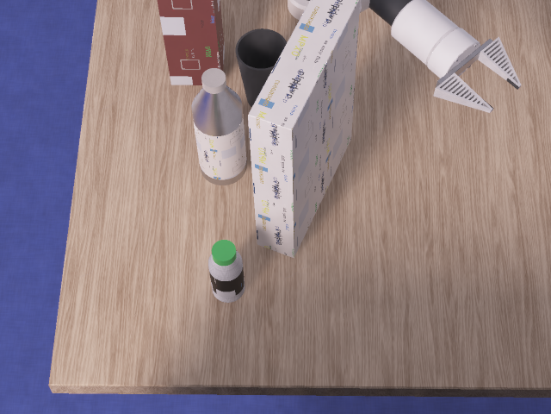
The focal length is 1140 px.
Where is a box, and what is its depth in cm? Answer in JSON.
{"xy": [303, 122], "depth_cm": 128.4}
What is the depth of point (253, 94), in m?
1.586
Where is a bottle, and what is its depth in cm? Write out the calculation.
Pixel: (219, 130)
Edge pixels: (194, 129), (243, 124)
Span in pixels = √((243 - 194)² + (129 - 124)²) = 49 px
Physical span ≈ 6.3 cm
Distance from the camera = focal length × physical span / span in pixels = 1140 × 6.3 / 49 = 146.6 cm
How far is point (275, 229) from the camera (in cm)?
145.4
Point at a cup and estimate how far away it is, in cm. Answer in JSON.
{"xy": [257, 55], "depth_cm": 159.6}
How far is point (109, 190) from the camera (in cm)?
156.0
